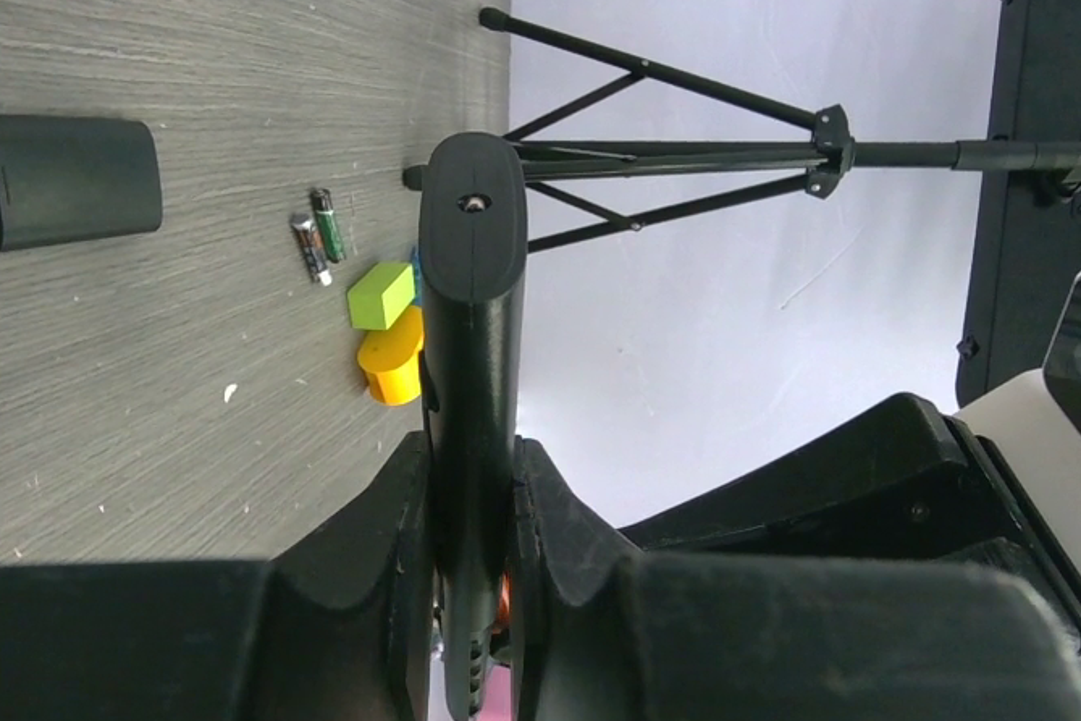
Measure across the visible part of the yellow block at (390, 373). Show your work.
Real size ≈ 5.0 cm
Endpoints: (390, 327), (390, 404)
Size in the image = 404 - 327 = 77 px
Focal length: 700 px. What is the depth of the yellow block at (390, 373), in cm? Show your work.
Depth = focal length * real size / size in the image = 700 * 5.0 / 77 = 45.5 cm
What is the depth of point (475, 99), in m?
0.644
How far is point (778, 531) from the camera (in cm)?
17.6
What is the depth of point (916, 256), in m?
0.726
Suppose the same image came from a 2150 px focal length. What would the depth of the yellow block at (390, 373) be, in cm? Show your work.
Depth = focal length * real size / size in the image = 2150 * 5.0 / 77 = 139.6 cm
